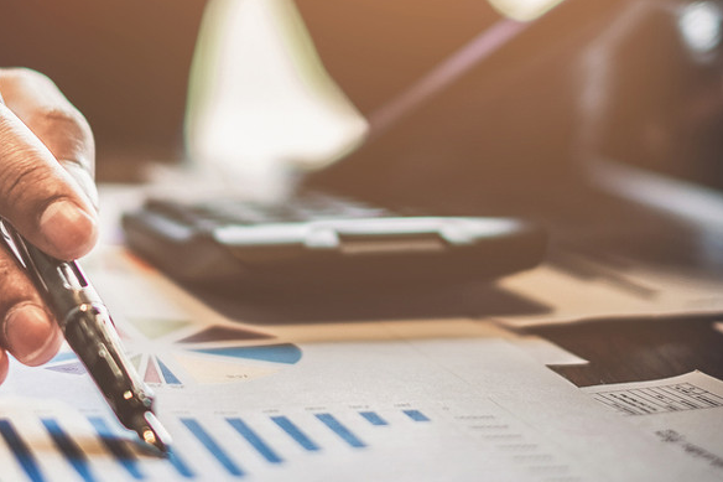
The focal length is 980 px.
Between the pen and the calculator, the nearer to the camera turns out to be the pen.
